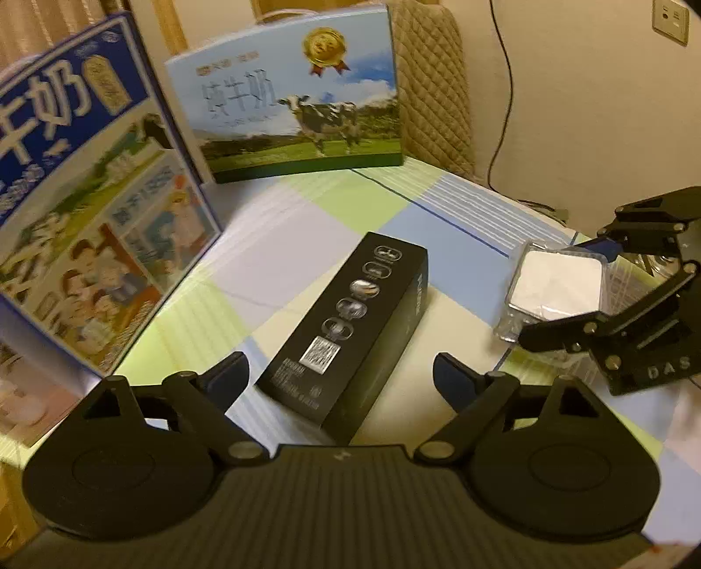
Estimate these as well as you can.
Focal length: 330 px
Operator: What is the distance between the camera and pixel <506, 307>, in inches?
Robot: 7 inches
Operator: Using depth, how far is pixel <211, 246> from pixel <457, 330>, in inches?
Robot: 11 inches
Operator: Which has the larger depth value, pixel <463, 275> or pixel <604, 138>?
Robot: Pixel <604, 138>
Operator: How far is pixel <551, 82> to pixel <437, 245>, in inches?
Robot: 24 inches
Operator: Please tell me the depth of pixel <211, 246> as seen from the camera. (in inches)
Robot: 14 inches
